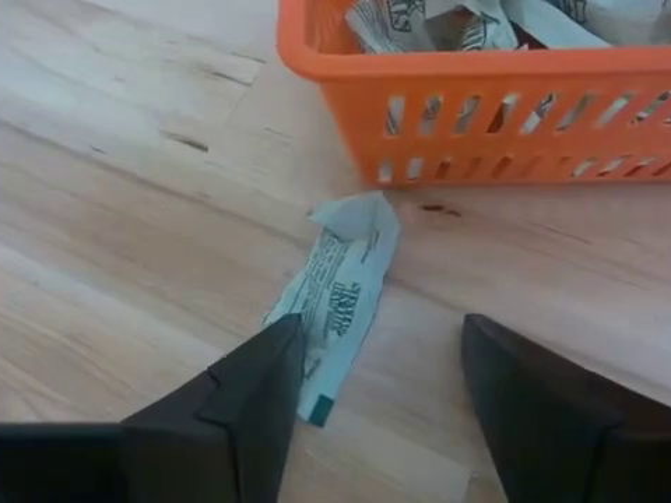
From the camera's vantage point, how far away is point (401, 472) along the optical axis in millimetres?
101

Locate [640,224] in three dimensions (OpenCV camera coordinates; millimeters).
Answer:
(82, -7, 120)

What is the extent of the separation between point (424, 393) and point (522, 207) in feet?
0.186

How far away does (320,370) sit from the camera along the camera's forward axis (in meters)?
0.108

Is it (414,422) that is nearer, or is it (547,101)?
(547,101)

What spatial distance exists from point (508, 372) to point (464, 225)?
0.049 m

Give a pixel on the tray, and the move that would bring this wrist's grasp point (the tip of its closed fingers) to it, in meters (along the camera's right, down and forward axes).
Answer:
[522, 104], offset (0.023, -0.047, -0.025)

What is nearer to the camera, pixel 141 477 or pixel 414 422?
pixel 141 477

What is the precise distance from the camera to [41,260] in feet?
0.409

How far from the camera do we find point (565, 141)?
98 mm

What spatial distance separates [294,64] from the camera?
0.071m

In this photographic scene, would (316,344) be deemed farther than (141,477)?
Yes

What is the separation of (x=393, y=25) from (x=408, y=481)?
115 mm

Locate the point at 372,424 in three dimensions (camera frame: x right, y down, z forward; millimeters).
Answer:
(9, 40, 105)

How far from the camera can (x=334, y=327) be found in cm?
11.0

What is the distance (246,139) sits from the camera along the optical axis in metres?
0.136

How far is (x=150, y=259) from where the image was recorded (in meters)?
0.123

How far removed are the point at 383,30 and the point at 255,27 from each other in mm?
55
